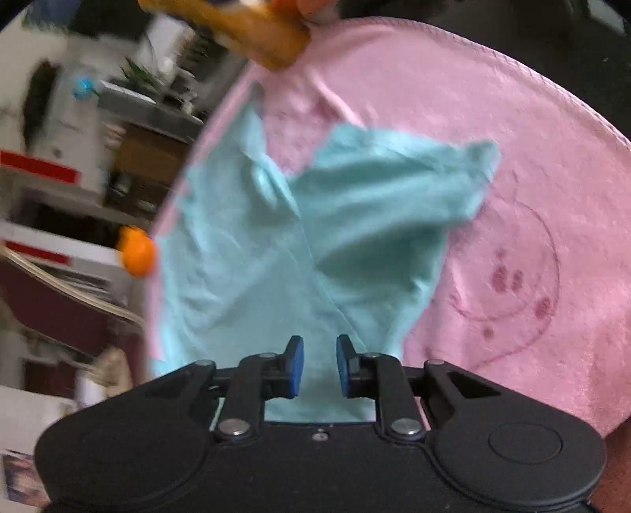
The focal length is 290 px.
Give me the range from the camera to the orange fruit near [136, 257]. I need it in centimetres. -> Around 55.8 cm.
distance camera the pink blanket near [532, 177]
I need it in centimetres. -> Around 11.5 cm.
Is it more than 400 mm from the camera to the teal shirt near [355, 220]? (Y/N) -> N.
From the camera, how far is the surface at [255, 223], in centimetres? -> Around 28.5 cm.
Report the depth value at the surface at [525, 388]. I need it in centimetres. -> Around 9.9 cm.
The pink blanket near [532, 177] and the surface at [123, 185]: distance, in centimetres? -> Around 270.2 cm.
